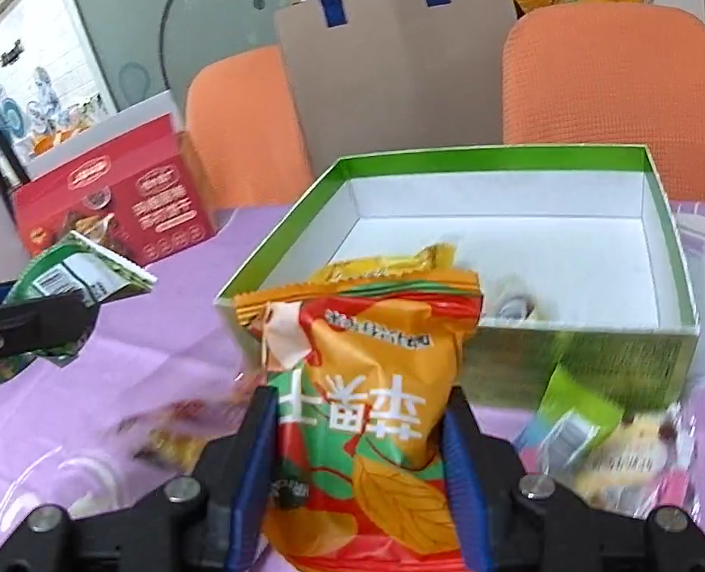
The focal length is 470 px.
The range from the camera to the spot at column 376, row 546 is 9.4 centimeters.
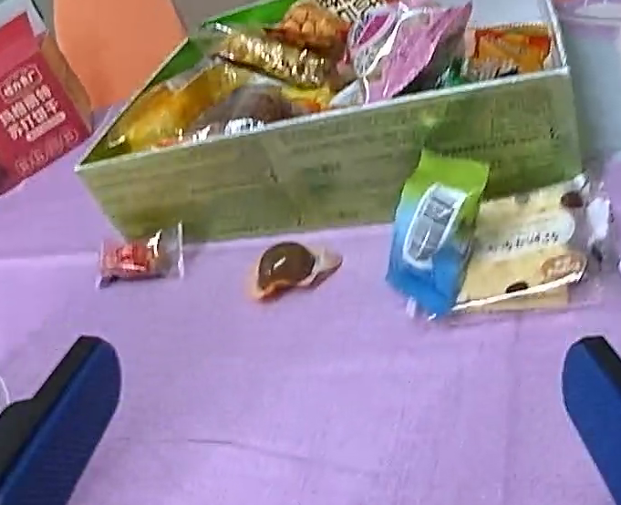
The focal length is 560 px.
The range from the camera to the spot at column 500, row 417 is 18.6 centimeters.
